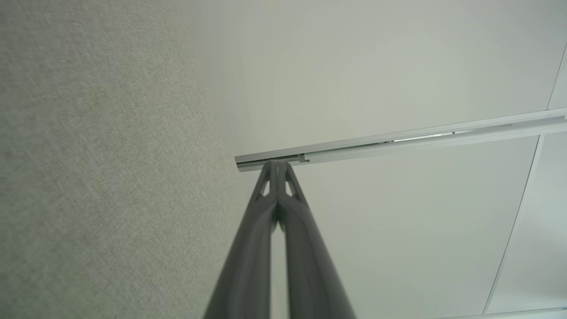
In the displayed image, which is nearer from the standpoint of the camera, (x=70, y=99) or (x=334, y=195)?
(x=70, y=99)

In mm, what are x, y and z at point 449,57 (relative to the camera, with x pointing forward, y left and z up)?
(575, -455, 257)

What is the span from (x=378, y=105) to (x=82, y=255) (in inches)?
27.58

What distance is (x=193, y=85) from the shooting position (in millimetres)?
319

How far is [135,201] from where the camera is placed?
180 millimetres

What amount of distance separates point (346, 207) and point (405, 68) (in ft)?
1.694

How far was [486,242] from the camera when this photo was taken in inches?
32.55

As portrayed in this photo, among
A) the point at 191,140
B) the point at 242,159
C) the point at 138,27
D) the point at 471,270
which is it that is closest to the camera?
the point at 138,27

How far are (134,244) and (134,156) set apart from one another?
73 millimetres

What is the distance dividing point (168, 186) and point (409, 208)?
2.795 feet

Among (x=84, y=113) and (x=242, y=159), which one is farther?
(x=242, y=159)

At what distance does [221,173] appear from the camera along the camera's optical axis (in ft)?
1.166

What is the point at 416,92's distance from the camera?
0.625 m

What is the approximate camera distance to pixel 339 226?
0.878 meters

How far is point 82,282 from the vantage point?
0.130 meters

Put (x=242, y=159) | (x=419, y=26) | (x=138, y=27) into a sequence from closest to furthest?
(x=138, y=27) < (x=419, y=26) < (x=242, y=159)

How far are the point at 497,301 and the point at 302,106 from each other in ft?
4.364

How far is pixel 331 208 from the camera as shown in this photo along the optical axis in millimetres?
847

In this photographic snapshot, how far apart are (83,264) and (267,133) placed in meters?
0.611

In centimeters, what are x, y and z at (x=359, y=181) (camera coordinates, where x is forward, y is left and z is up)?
(78.6, -27.7, -10.7)

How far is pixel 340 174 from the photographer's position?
78.2cm

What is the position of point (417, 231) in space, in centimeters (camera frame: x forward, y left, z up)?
(84.8, -53.5, -31.8)

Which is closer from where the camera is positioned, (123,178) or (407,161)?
(123,178)
